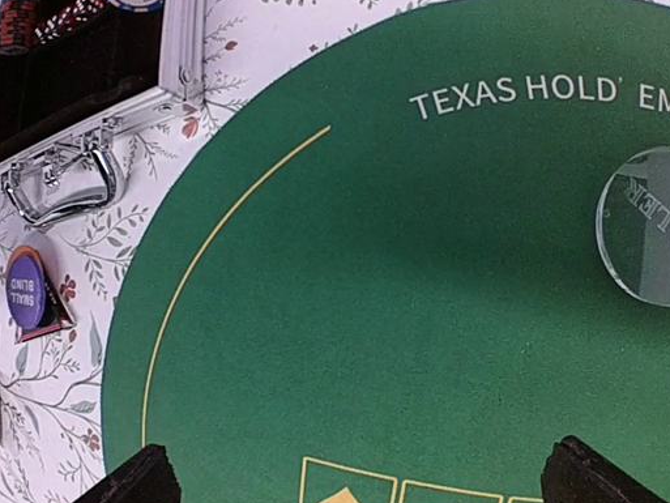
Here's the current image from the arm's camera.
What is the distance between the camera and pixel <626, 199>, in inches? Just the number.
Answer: 5.5
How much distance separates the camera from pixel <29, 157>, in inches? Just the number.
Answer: 8.7
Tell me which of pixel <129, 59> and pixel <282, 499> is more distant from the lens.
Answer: pixel <129, 59>
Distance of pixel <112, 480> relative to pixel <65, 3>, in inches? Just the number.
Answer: 13.1
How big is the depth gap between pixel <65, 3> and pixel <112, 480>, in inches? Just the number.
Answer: 7.1
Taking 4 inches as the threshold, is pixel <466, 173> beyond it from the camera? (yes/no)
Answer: Yes
